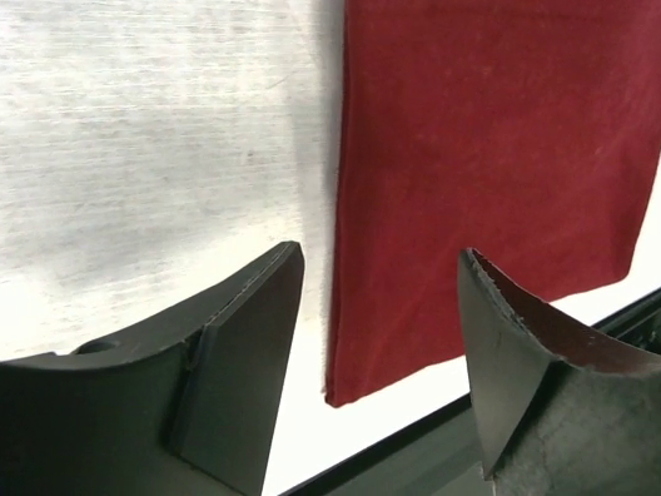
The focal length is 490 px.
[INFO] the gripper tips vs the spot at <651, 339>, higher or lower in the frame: higher
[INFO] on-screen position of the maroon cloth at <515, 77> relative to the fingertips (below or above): above
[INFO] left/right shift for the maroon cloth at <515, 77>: right: 5.8 centimeters
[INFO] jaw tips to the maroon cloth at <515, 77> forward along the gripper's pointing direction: 10.3 centimeters
